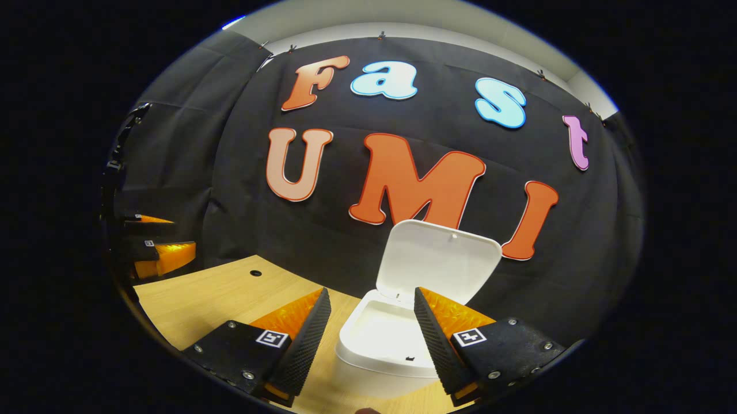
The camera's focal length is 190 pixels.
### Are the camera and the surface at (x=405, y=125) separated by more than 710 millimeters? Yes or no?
no

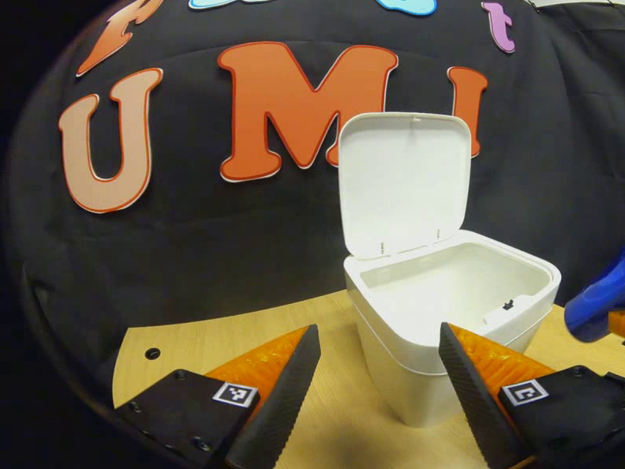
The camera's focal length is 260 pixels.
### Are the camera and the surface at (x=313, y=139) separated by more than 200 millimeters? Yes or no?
yes

